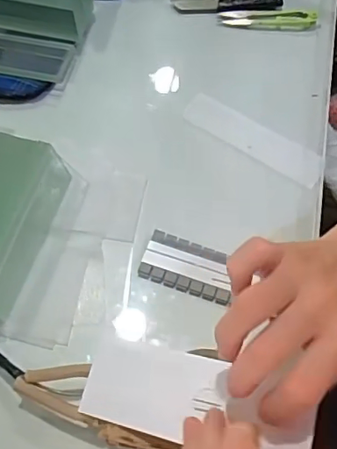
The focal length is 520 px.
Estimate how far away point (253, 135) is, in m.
0.484
